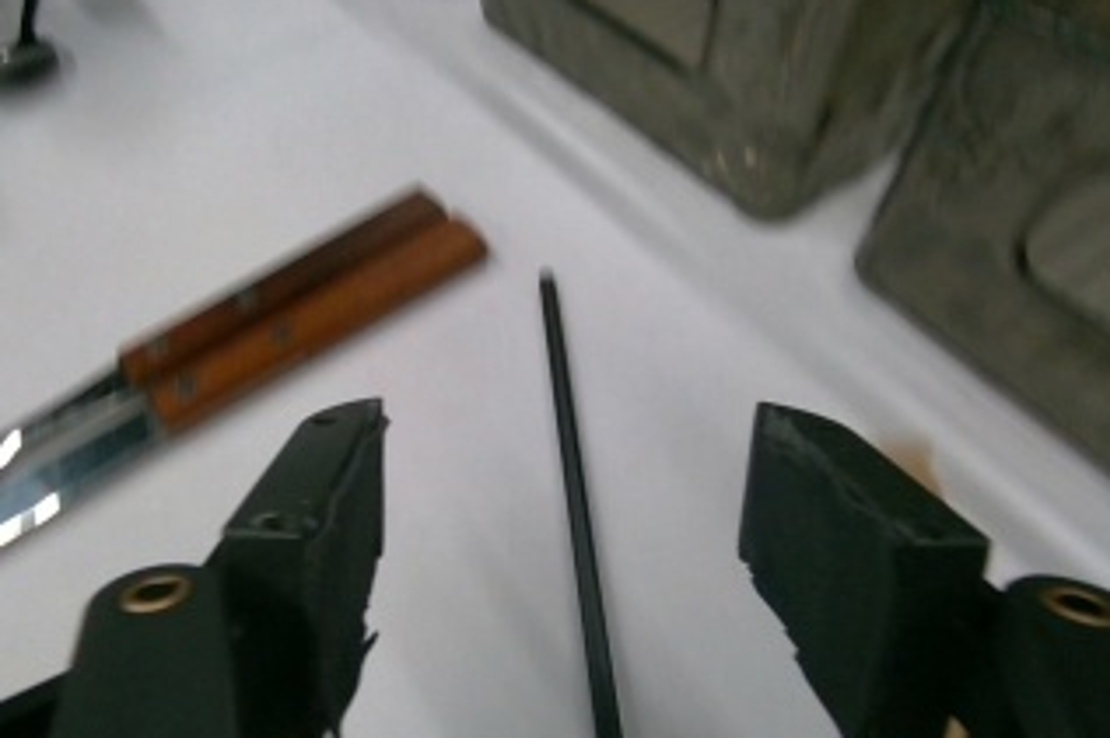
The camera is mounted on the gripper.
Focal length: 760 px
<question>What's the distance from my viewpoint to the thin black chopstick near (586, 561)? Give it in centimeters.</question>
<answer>Estimated at 16.6 centimeters.</answer>
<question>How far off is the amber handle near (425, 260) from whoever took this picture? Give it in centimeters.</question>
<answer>Somewhere near 20.7 centimeters.</answer>
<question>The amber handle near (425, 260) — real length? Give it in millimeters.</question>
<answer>That's around 96 millimeters.</answer>
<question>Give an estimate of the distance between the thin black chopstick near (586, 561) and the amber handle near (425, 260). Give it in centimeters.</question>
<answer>My estimate is 9.2 centimeters.</answer>
